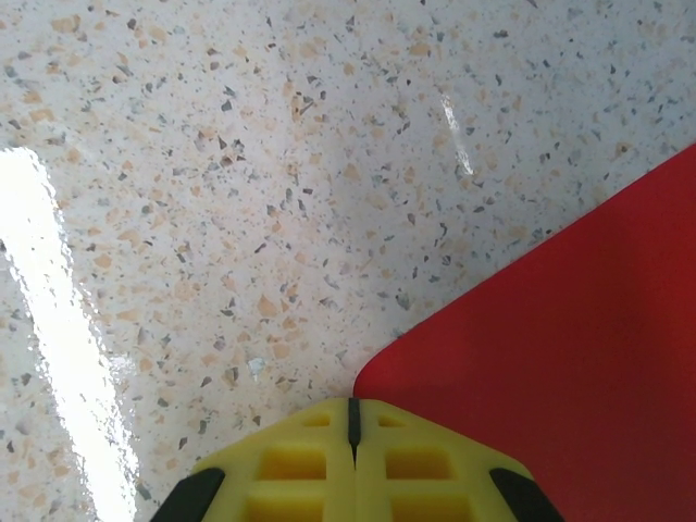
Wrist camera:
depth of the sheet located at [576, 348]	0.11 metres.
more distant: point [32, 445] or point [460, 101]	Point [460, 101].
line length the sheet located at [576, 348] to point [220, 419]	0.09 metres.
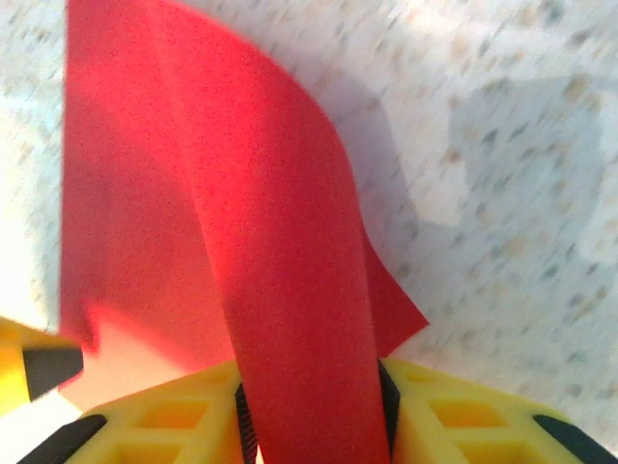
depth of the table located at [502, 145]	0.08 metres.
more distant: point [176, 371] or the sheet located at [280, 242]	Point [176, 371].
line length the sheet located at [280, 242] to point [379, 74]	0.05 metres.
